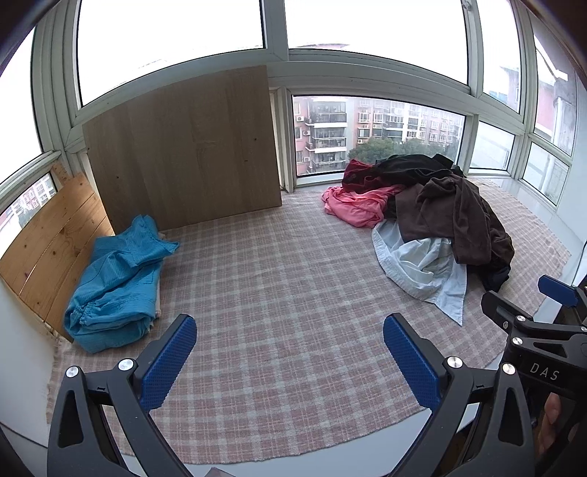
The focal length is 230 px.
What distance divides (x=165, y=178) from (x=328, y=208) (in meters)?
0.45

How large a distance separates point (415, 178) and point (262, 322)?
515mm

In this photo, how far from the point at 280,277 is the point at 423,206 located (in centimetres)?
35.4

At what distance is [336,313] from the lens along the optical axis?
1.215ft

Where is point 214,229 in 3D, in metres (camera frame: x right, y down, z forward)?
(-0.205, -0.049, 0.580)

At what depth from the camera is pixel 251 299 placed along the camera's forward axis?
15.87 inches

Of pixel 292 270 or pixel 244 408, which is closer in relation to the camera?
pixel 244 408

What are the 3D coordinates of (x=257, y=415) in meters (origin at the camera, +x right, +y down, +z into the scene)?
(-0.045, 0.230, 0.246)

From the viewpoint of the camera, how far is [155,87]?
39.3 centimetres

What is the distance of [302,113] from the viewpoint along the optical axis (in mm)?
605

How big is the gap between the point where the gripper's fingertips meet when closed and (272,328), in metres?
0.25

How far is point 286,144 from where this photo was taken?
0.61m

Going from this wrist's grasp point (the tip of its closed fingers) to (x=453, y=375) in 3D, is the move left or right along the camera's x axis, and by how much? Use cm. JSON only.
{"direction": "right", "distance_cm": 5.8}

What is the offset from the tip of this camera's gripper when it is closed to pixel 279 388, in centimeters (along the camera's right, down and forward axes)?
(-1.6, 16.6, 14.7)

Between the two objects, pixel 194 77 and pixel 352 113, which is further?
pixel 352 113

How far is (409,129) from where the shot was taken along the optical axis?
0.69 metres

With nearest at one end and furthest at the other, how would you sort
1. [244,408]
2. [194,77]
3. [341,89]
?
[244,408]
[194,77]
[341,89]

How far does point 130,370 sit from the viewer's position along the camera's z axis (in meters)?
0.06

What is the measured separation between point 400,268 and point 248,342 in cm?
30.6

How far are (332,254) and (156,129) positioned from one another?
53.5cm

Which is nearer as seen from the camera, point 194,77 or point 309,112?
point 194,77

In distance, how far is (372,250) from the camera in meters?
0.48

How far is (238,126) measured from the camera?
0.50m

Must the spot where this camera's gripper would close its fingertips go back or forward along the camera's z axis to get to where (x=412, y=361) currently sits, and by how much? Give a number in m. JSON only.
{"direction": "back", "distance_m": 0.054}

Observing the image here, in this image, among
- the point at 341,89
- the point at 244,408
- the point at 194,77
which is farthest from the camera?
the point at 341,89

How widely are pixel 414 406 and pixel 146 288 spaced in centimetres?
48.5

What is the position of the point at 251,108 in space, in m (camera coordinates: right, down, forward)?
(-0.099, -0.348, 0.479)
